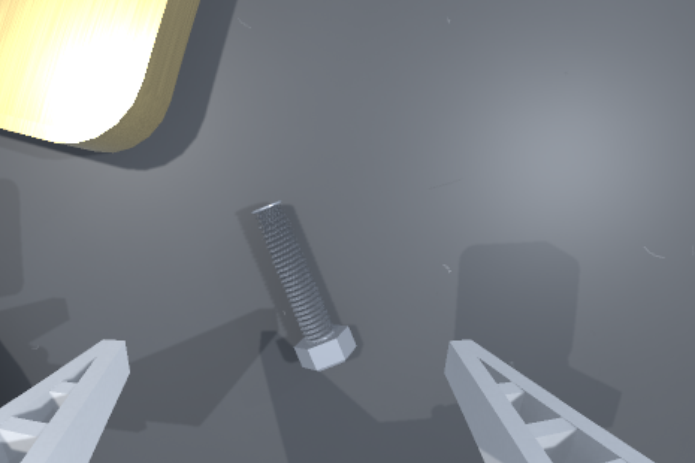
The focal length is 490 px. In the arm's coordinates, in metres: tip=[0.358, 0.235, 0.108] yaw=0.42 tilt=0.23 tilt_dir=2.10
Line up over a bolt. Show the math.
Bolt: at (304, 296)
Going straight down, the gripper lands at: (292, 297)
Gap right in the picture ≈ 0.003 m
Gap up in the picture ≈ 0.003 m
Picture right, in the arm's axes = (cos(yaw), sin(yaw)) = (cos(0.42), sin(0.42)) = (0.913, 0.408)
Picture up, in the arm's axes = (-sin(yaw), cos(yaw)) = (-0.408, 0.913)
Move = gap right × picture right + gap up × picture up = 0.003 × (0.913, 0.408) + 0.003 × (-0.408, 0.913) = (0.002, 0.004) m
New position = tip + move = (0.358, 0.235) + (0.002, 0.004) = (0.360, 0.239) m
Distance to move = √(0.002² + 0.004²) = 0.004 m
Lined up to begin with (within 0.02 m)? 0.004 < 0.02, so yes
